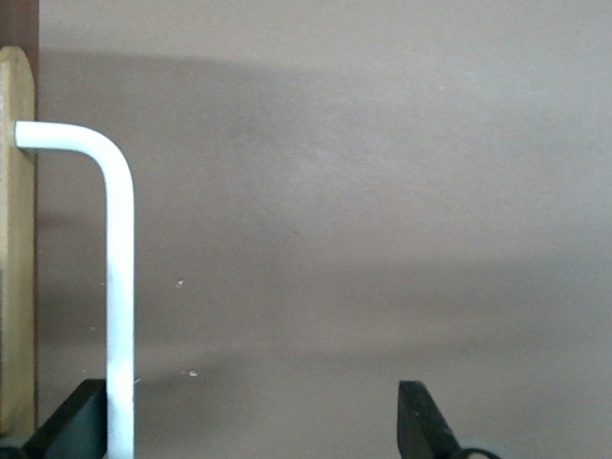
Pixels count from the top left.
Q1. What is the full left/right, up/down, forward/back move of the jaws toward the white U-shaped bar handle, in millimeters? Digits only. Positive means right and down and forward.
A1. (-62, -90, -20)

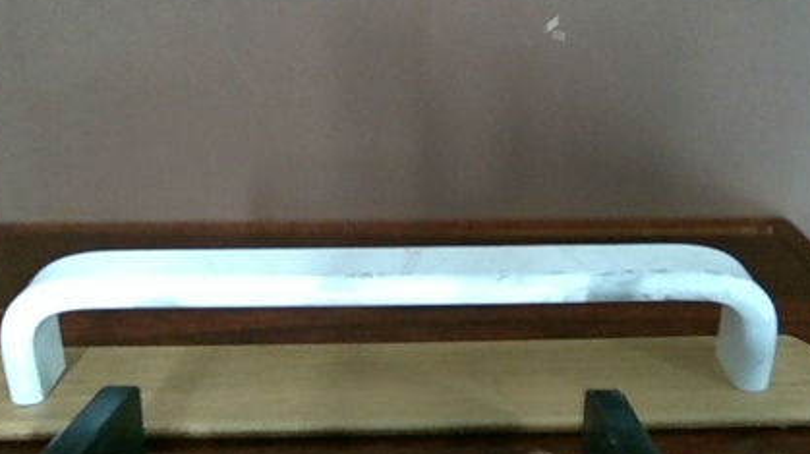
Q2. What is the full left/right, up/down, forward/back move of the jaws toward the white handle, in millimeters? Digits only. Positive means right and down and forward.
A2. (29, -38, -8)

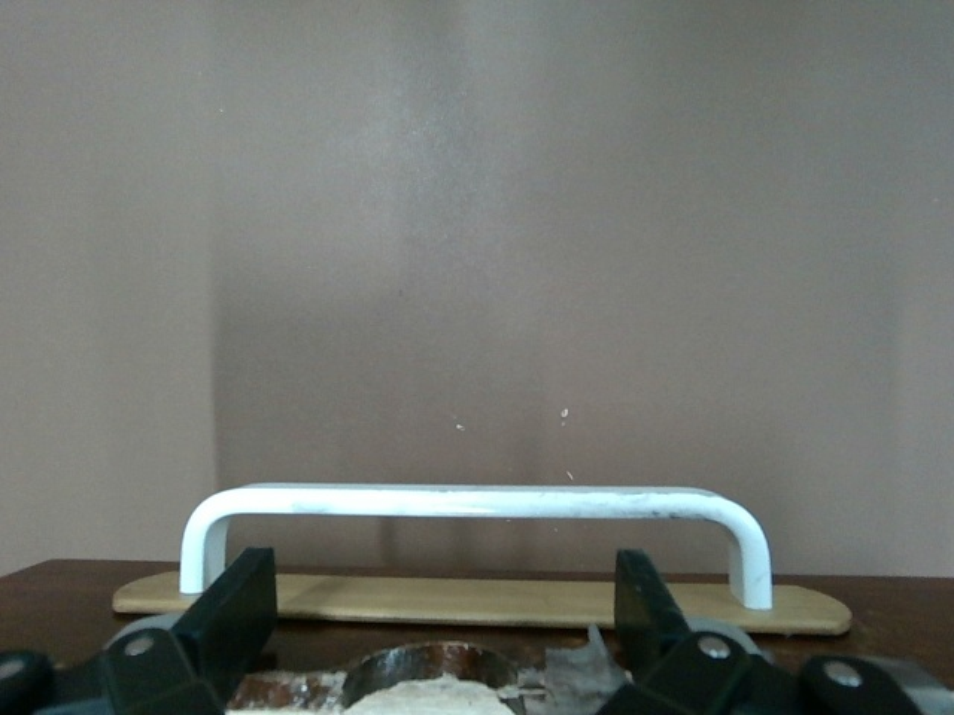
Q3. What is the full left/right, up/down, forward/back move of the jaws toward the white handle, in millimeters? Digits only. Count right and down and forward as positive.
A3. (-33, -22, 7)

